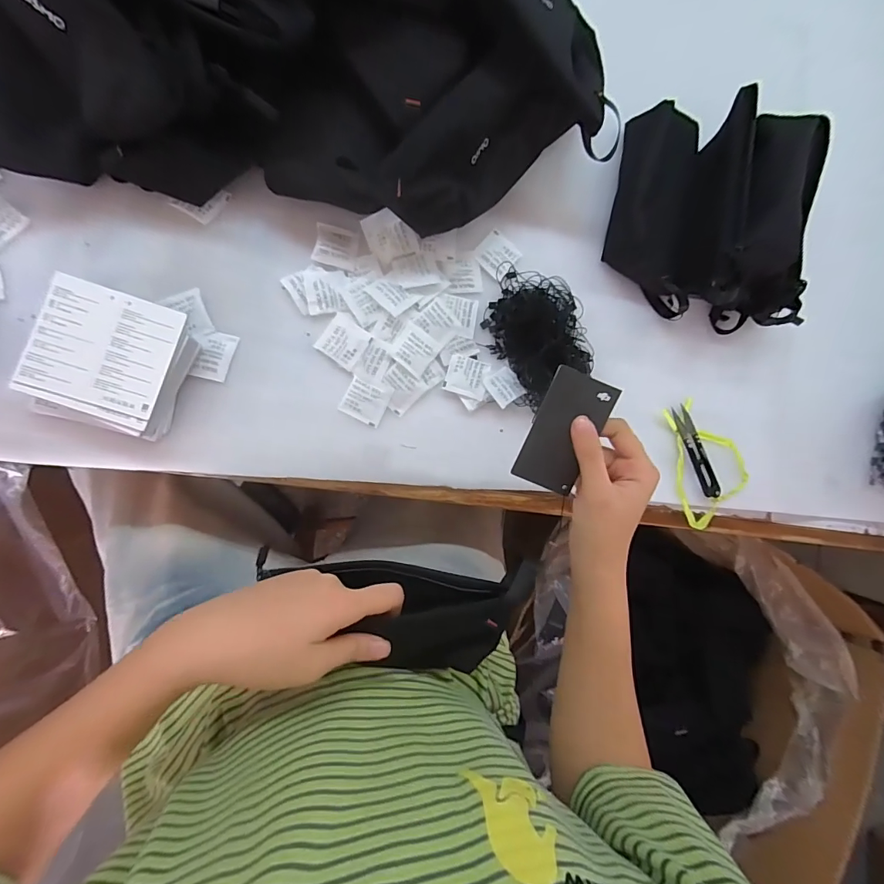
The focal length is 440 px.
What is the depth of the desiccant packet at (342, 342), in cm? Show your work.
Edge pixels: (326, 327), (362, 353)
True size ~ 4.2 cm
Size in pixels = sqrt((362 - 326)**2 + (353 - 327)**2) = 44 px
Distance from the camera = focal length * true size / size in pixels = 440 * 4.2 / 44 = 42.0 cm
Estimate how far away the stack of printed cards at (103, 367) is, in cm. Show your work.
Edge pixels: (29, 333), (182, 383)
True size ~ 13.1 cm
Size in pixels = sqrt((182 - 29)**2 + (383 - 333)**2) = 161 px
Distance from the camera = focal length * true size / size in pixels = 440 * 13.1 / 161 = 35.8 cm
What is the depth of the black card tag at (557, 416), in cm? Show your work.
Edge pixels: (591, 377), (537, 485)
True size ~ 9.0 cm
Size in pixels = sqrt((591 - 537)**2 + (485 - 377)**2) = 121 px
Distance from the camera = focal length * true size / size in pixels = 440 * 9.0 / 121 = 32.7 cm
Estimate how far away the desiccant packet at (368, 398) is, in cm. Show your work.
Edge pixels: (345, 391), (386, 410)
True size ~ 4.2 cm
Size in pixels = sqrt((386 - 345)**2 + (410 - 391)**2) = 45 px
Distance from the camera = focal length * true size / size in pixels = 440 * 4.2 / 45 = 41.1 cm
